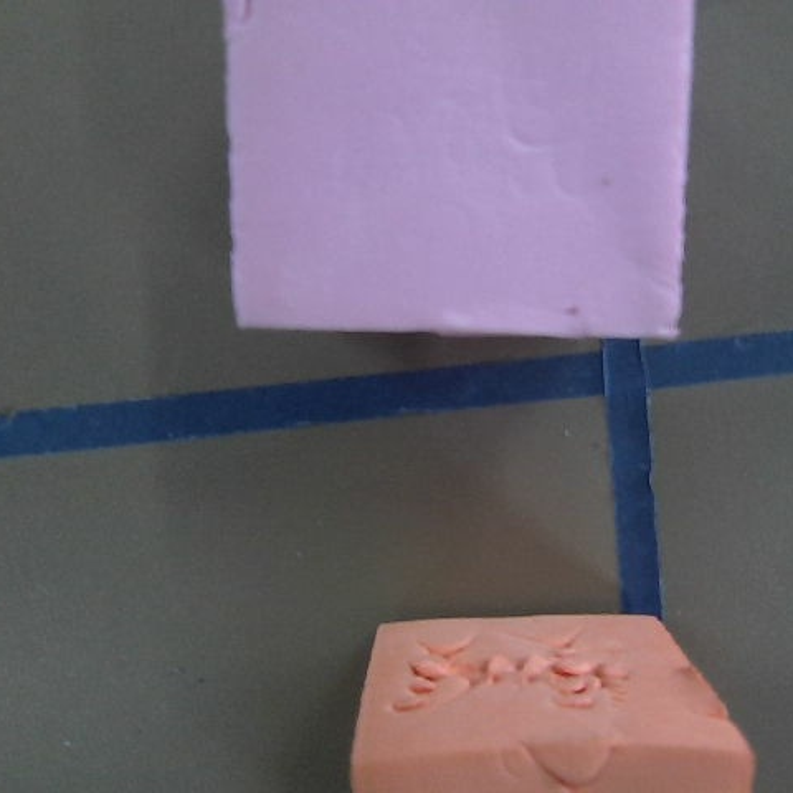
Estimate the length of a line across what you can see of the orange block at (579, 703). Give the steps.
Physical size: about 6.0 cm
Edge pixels: (360, 703), (722, 703)
Size in the image = 722 - 360 = 362 px
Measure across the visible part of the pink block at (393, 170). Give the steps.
Physical size: about 6.1 cm
Edge pixels: (230, 170), (686, 170)
Size in the image = 686 - 230 = 456 px
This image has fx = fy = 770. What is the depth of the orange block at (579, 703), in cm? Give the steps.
Distance from the camera = focal length * physical size / size in the image = 770 * 6.0 / 362 = 12.8 cm
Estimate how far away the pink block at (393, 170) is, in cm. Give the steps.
Distance from the camera = focal length * physical size / size in the image = 770 * 6.1 / 456 = 10.3 cm
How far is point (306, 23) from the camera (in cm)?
9.9
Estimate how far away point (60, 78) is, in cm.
15.2
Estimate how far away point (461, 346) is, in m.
0.165
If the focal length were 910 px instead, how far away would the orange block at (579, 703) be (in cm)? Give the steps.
Distance from the camera = focal length * physical size / size in the image = 910 * 6.0 / 362 = 15.1 cm
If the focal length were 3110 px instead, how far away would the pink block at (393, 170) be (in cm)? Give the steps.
Distance from the camera = focal length * physical size / size in the image = 3110 * 6.1 / 456 = 41.6 cm
